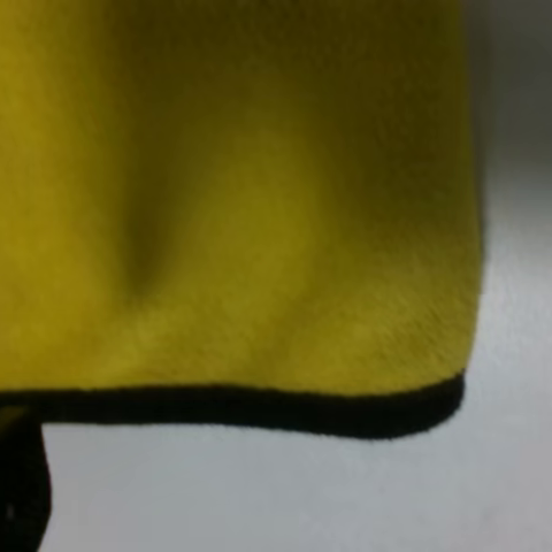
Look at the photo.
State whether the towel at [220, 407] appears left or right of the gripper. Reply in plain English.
For alignment with the towel at [220, 407], the direction of travel is left.
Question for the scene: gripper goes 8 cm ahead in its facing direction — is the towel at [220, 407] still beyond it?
No
